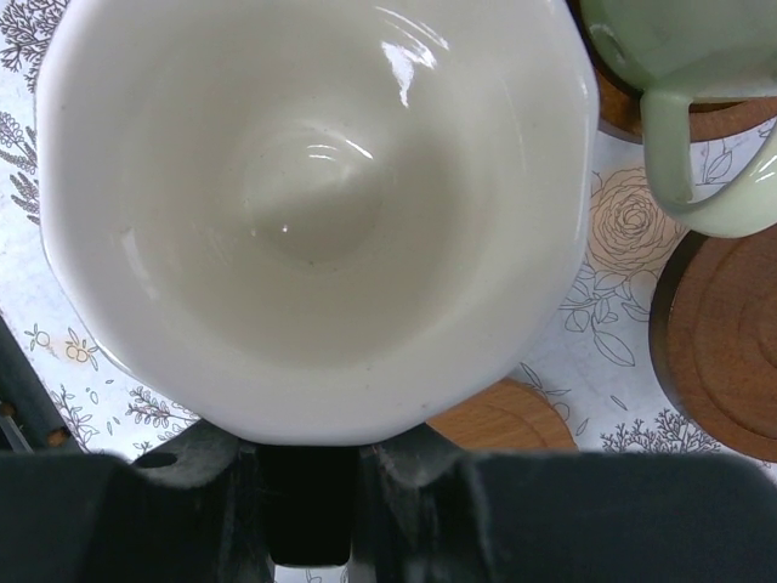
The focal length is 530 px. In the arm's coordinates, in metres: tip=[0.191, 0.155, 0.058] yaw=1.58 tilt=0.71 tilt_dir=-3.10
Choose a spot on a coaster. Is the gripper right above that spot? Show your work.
Coaster: pixel (504, 419)
Where the gripper would land: (311, 362)
Gap right in the image ~ 0.073 m
Gap up in the image ~ -0.038 m
Image right, in the arm's axes = (cos(yaw), sin(yaw)) = (cos(1.58), sin(1.58)) = (-0.009, 1.000)
Image up, in the arm's axes = (-sin(yaw), cos(yaw)) = (-1.000, -0.009)
Move = gap right * image right + gap up * image up = 0.073 * (-0.009, 1.000) + (-0.038) * (-1.000, -0.009) = (0.037, 0.073) m
Target = tip + move = (0.191, 0.155) + (0.037, 0.073) = (0.228, 0.228) m
Distance to move = sqrt(0.037**2 + 0.073**2) = 0.082 m
Lined up (within 0.02 m)? 0.082 >= 0.02, so no
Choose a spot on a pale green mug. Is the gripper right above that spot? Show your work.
Pale green mug: pixel (704, 51)
Where the gripper would land: (311, 362)
Gap right in the image ~ 0.101 m
Gap up in the image ~ 0.082 m
Image right, in the arm's axes = (cos(yaw), sin(yaw)) = (cos(1.58), sin(1.58)) = (-0.009, 1.000)
Image up, in the arm's axes = (-sin(yaw), cos(yaw)) = (-1.000, -0.009)
Move = gap right * image right + gap up * image up = 0.101 * (-0.009, 1.000) + 0.082 * (-1.000, -0.009) = (-0.083, 0.100) m
Target = tip + move = (0.191, 0.155) + (-0.083, 0.100) = (0.108, 0.255) m
Distance to move = sqrt((-0.083)**2 + 0.100**2) = 0.130 m
Lined up (within 0.02 m)? 0.130 >= 0.02, so no
